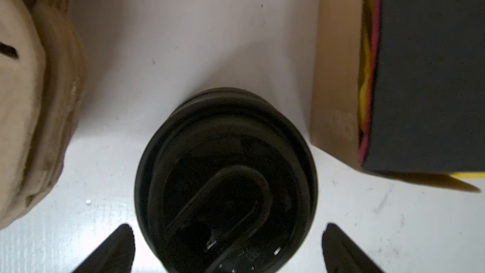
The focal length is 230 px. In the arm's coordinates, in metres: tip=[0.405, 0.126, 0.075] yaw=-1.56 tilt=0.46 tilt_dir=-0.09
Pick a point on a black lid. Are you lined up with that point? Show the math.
Black lid: pixel (200, 153)
Where the gripper would land: (220, 183)
Gap right in the picture ≈ -0.010 m
Gap up in the picture ≈ 0.030 m
Picture right, in the arm's axes = (cos(yaw), sin(yaw)) = (cos(-1.56), sin(-1.56)) = (0.011, -1.000)
Picture up, in the arm's axes = (-sin(yaw), cos(yaw)) = (1.000, 0.011)
Move = gap right × picture right + gap up × picture up = -0.010 × (0.011, -1.000) + 0.030 × (1.000, 0.011) = (0.030, 0.010) m
Target = tip + move = (0.405, 0.126) + (0.030, 0.010) = (0.435, 0.136) m
Distance to move = √(0.030² + 0.010²) = 0.032 m
Lined up (within 0.02 m)? 0.032 ≥ 0.02, so no
